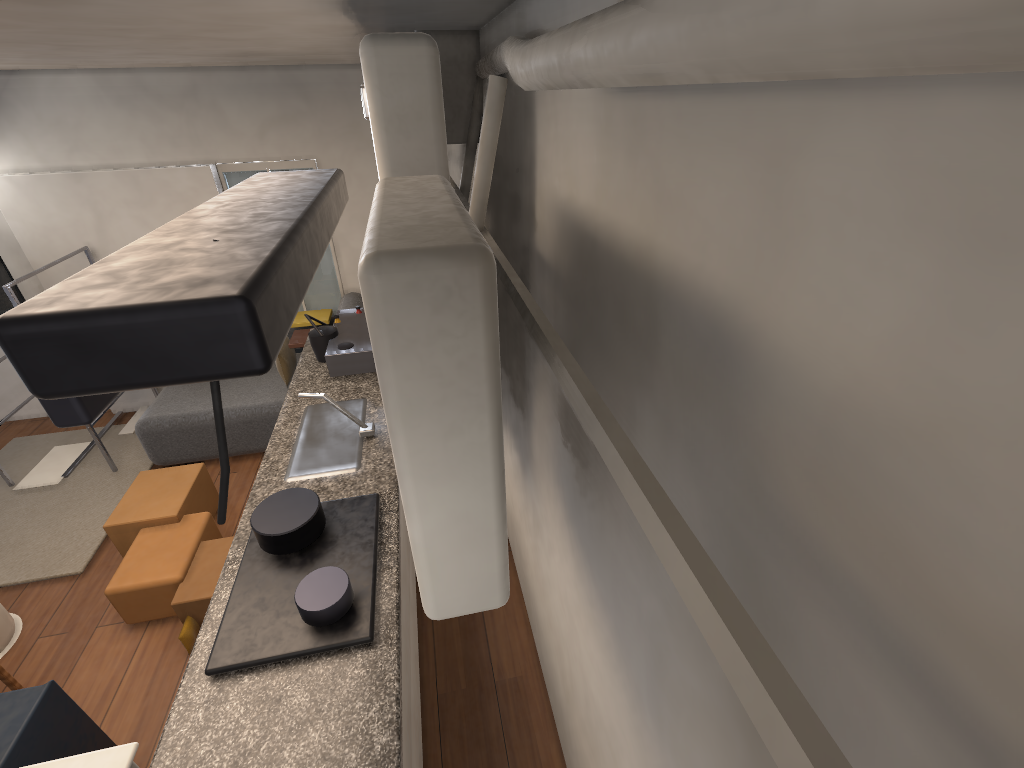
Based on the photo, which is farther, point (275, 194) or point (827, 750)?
point (275, 194)

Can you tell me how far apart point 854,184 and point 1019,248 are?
13.1 centimetres

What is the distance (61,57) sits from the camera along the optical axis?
251.5 cm

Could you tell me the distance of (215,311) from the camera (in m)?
0.611

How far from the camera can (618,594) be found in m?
1.093

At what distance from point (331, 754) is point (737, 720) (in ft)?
3.908

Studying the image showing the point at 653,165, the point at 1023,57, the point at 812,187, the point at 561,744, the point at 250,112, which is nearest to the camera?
the point at 1023,57

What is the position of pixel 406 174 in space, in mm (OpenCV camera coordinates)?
(-292, -579, 1327)

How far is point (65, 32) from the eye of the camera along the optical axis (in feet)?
5.440

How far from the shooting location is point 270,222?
3.218 feet

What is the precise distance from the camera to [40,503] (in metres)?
3.443

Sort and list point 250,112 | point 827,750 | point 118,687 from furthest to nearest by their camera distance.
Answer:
point 250,112 > point 118,687 > point 827,750

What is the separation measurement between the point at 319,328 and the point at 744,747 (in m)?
3.192

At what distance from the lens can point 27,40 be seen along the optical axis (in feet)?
6.009

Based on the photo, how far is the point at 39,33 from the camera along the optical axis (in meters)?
1.664

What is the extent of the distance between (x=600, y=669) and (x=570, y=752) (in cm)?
90.9

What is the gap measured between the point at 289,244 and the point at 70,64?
357.1 centimetres

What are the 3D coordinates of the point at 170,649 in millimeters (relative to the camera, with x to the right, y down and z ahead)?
(-1800, 1399, 2531)

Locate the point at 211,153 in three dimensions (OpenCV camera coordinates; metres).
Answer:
(-2.312, -1.774, 3.695)

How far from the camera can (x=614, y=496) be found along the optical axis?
1.037m

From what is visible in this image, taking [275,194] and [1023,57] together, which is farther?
[275,194]

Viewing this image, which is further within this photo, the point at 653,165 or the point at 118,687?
the point at 118,687

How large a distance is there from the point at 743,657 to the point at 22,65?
15.128 ft
